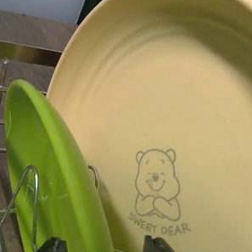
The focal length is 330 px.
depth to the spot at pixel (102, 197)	20.0 cm
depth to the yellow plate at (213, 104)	14.9 cm
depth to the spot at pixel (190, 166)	15.7 cm
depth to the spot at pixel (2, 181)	27.6 cm
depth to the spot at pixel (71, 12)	70.5 cm
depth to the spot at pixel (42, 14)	67.2 cm
